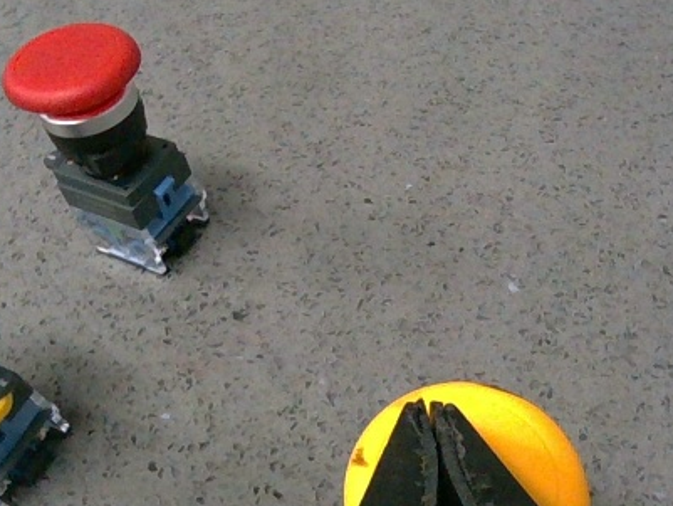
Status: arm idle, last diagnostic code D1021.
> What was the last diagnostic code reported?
The last diagnostic code was D1021.
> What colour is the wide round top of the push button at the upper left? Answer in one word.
Red
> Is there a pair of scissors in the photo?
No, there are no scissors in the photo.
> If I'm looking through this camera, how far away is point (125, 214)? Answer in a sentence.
The depth is 21.8 centimeters.
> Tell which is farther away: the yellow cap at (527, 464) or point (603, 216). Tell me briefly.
Looks like point (603, 216).
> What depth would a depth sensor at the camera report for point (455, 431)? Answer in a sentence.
That's 8.8 centimeters.
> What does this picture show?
A red-topped push button stands on a speckled grey surface, with part of another switch at the left edge and a round yellow object behind black gripper fingers at the bottom.
